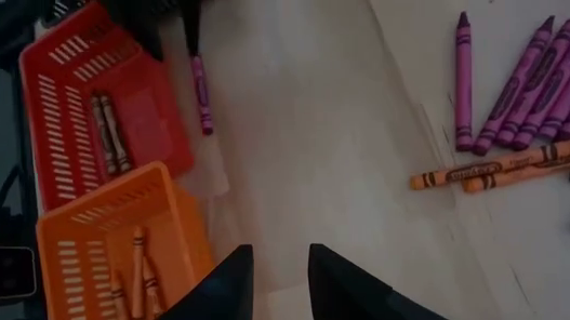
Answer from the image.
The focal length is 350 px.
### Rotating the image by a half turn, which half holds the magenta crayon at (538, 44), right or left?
left

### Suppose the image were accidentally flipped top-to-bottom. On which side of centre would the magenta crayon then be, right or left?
right

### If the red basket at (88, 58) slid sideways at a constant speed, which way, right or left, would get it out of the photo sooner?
left

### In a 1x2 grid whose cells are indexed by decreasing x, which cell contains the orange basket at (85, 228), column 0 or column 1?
column 1

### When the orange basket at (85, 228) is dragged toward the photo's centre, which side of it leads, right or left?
right

